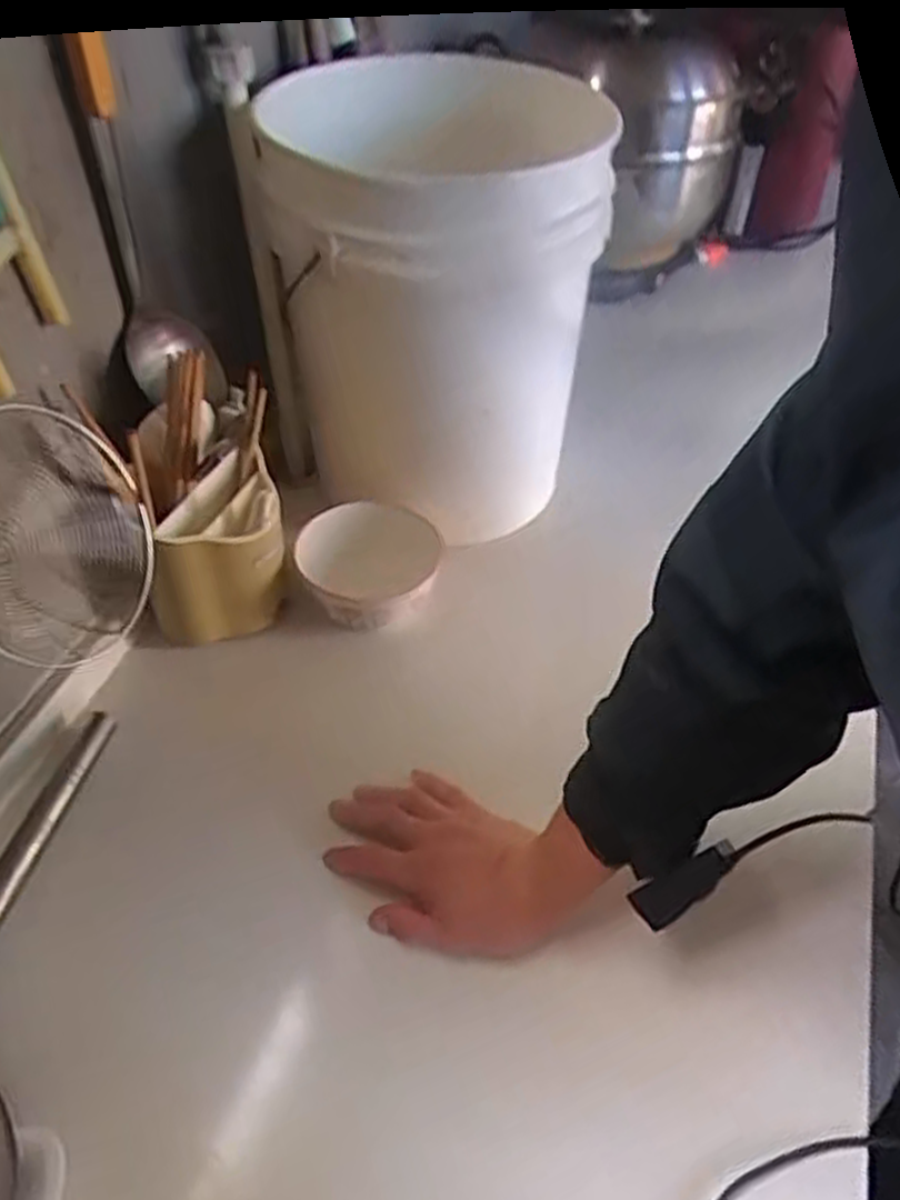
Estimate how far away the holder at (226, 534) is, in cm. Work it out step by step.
Edge pixels: (229, 450), (229, 640)
True size ≈ 15.2 cm
Size in the image = 640 − 450 = 190 px
Focal length ≈ 890 px
Distance = focal length × true size ÷ size in the image = 890 × 15.2 ÷ 190 = 71.2 cm
